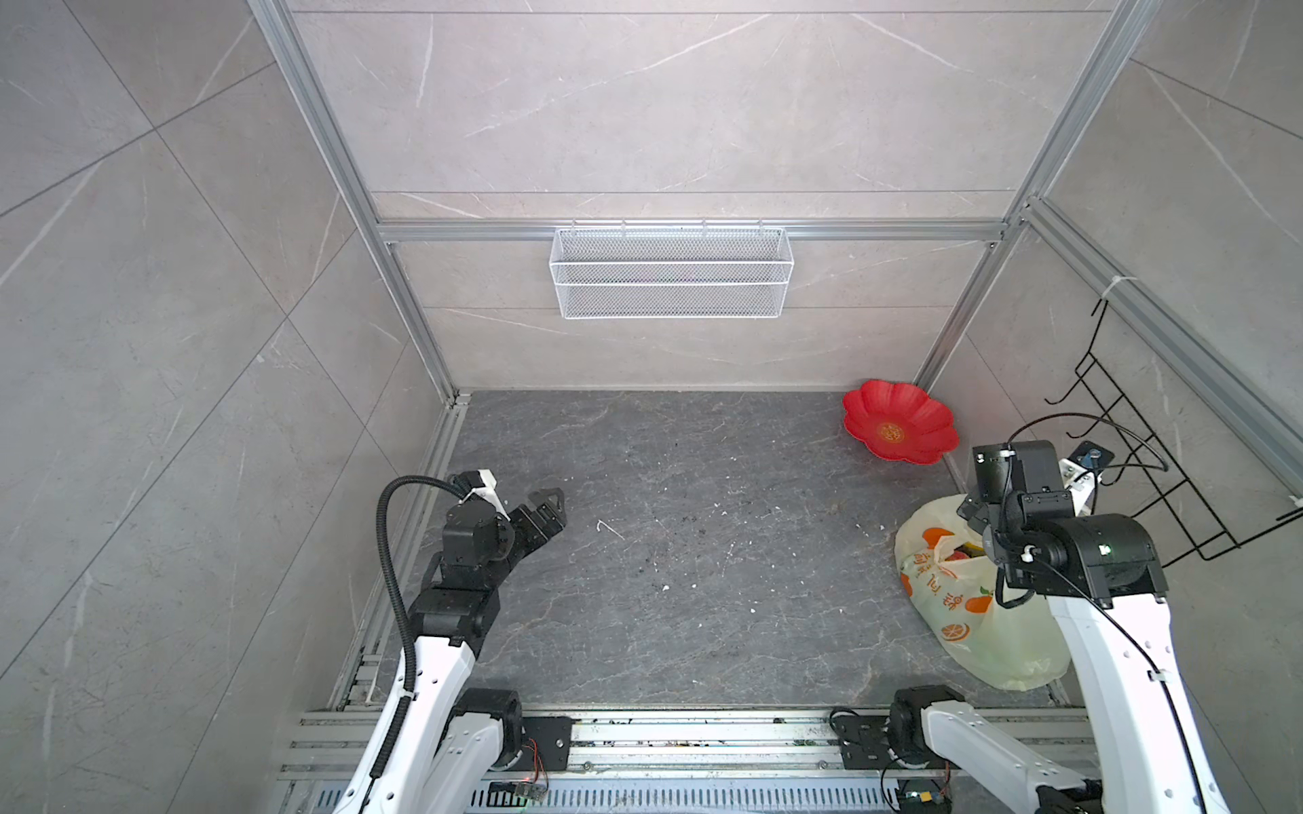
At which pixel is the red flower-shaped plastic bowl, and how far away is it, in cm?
(896, 421), 116.8 cm
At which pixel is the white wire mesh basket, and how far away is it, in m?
(701, 279), 0.957 m
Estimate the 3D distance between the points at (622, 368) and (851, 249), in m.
0.56
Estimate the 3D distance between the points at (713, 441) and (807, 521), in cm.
27.3
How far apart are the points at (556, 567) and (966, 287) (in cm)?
101.9
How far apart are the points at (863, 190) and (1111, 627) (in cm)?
77.9
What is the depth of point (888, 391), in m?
1.19
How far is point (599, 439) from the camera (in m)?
1.14
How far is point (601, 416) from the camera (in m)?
1.18
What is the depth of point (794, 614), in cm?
88.2
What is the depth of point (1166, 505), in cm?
64.9
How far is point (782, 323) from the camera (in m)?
1.13
